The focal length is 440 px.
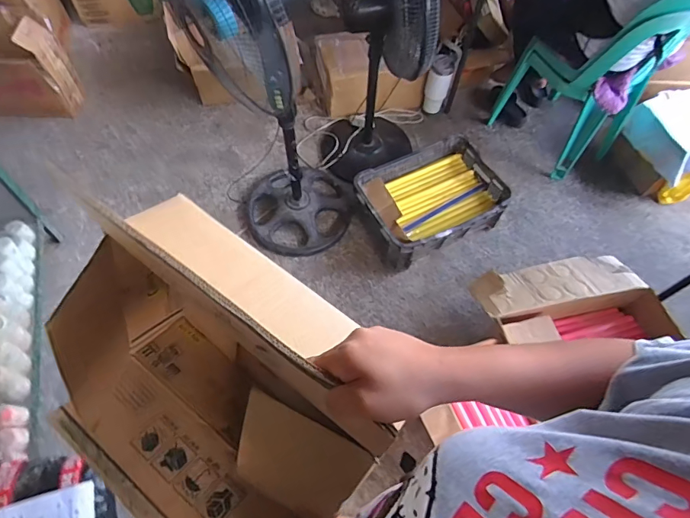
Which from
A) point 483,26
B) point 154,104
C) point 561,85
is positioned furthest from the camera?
point 154,104

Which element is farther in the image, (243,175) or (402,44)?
(243,175)

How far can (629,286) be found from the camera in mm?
1349

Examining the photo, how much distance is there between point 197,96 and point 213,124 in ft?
0.535

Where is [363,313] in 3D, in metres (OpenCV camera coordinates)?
(0.066, 0.190, 1.544)

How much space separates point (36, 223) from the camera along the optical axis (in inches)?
58.45

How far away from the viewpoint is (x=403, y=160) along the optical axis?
1.661m

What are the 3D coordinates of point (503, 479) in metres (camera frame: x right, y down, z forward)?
(0.088, 0.122, 0.242)

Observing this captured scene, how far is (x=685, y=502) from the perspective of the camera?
18.4 centimetres

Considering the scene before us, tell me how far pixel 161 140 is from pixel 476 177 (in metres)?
1.348

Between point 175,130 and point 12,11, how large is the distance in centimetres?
73.7

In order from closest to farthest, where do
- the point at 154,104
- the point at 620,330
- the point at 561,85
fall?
the point at 620,330 → the point at 561,85 → the point at 154,104

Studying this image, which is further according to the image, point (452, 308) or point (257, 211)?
point (257, 211)

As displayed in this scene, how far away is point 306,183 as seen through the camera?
1.732 m

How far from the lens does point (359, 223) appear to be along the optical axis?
171.2 cm

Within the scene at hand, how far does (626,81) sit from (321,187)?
113.3 centimetres

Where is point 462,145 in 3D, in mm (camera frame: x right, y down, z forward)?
(471, -456, 1720)

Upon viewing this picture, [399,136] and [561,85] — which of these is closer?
[561,85]

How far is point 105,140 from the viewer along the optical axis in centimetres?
187.0

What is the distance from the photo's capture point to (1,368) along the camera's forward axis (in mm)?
1160

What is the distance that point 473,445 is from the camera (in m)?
0.283

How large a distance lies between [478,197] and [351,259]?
0.552 metres

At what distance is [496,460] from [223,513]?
55.9 cm
